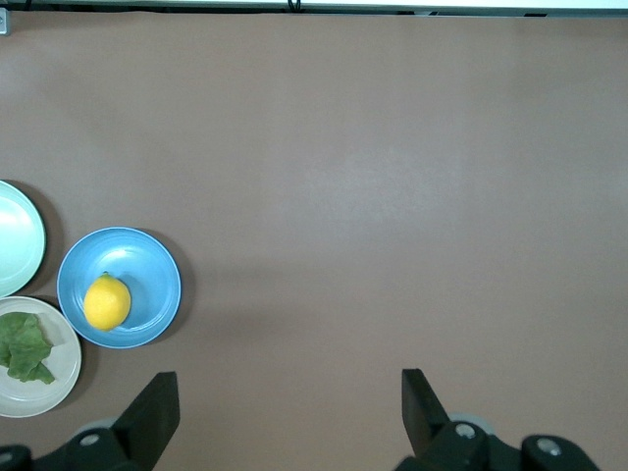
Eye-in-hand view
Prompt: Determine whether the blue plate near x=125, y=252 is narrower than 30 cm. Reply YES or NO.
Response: YES

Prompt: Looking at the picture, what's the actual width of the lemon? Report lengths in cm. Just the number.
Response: 7.1

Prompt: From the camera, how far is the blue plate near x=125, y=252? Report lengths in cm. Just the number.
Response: 62.8

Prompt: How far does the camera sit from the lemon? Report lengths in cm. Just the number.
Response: 57.9

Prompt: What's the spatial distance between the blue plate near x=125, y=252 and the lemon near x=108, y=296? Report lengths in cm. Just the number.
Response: 8.2

